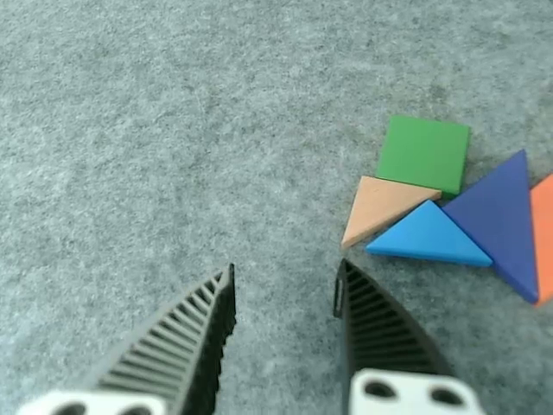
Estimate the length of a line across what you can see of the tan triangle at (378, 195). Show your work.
Physical size ≈ 2.2 cm
Edge pixels: (367, 176), (393, 222)
Size in pixels = √((393 − 367)² + (222 − 176)²) = 53 px
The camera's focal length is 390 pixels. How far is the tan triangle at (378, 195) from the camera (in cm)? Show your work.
Distance from the camera = focal length × physical size / size in pixels = 390 × 2.2 / 53 = 16.2 cm
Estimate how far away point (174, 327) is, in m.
0.095
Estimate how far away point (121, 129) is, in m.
0.221
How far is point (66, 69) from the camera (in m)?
0.250
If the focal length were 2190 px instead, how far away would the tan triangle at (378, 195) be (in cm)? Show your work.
Distance from the camera = focal length × physical size / size in pixels = 2190 × 2.2 / 53 = 90.9 cm
